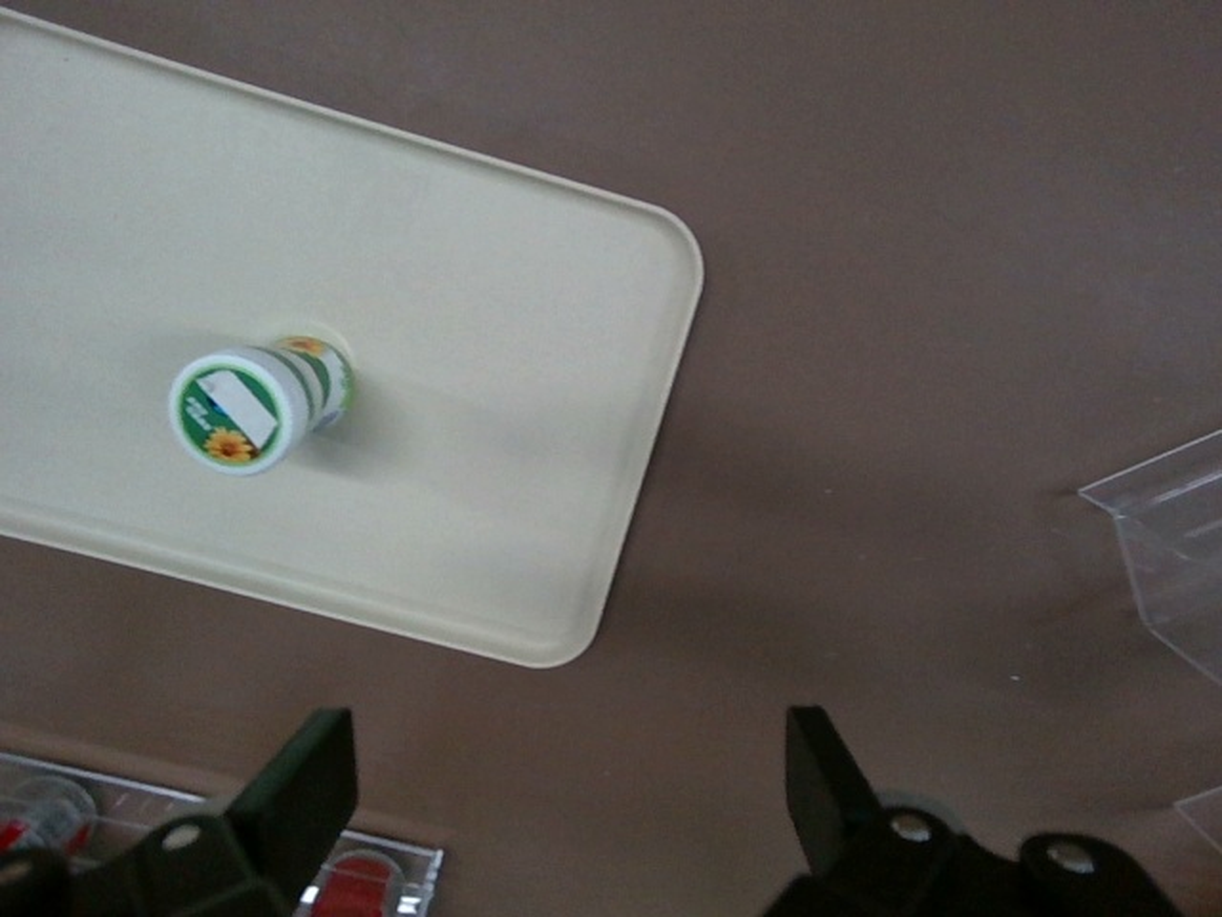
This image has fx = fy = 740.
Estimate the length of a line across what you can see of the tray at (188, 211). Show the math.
Real span: about 27.4 cm
Edge pixels: (219, 587), (359, 121)
Span in the image = sqrt((359 - 219)^2 + (587 - 121)^2) = 487 px
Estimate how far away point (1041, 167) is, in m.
0.372
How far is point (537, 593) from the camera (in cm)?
43.3
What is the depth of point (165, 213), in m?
0.374
